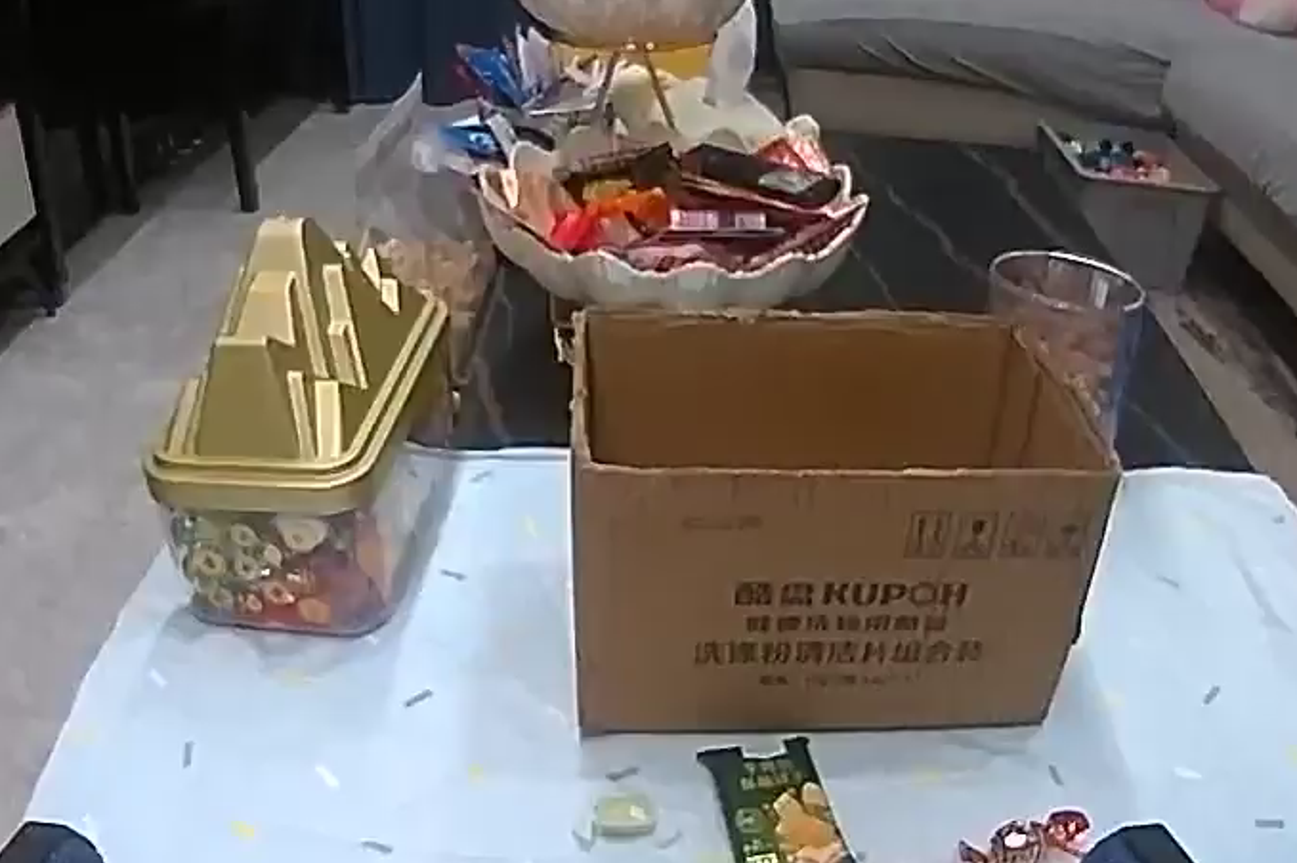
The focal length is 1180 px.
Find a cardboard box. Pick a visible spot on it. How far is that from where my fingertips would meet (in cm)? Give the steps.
Where the fingertips would meet: pixel (589, 805), depth ≈ 13.1 cm
Cardboard box: pixel (822, 516), depth ≈ 47.0 cm
Forward = object depth - fingertip depth = 47.0 - 13.1 = 33.9 cm
Right of the fingertips ≈ 9.4 cm
Down from the fingertips ≈ -2.8 cm
Straight-line distance = √(forward² + right² + down²) = √(33.9² + 9.4² + (-2.8)²) = 35.3 cm
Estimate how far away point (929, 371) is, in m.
0.59
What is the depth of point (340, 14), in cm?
273.5
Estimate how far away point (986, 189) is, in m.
1.18
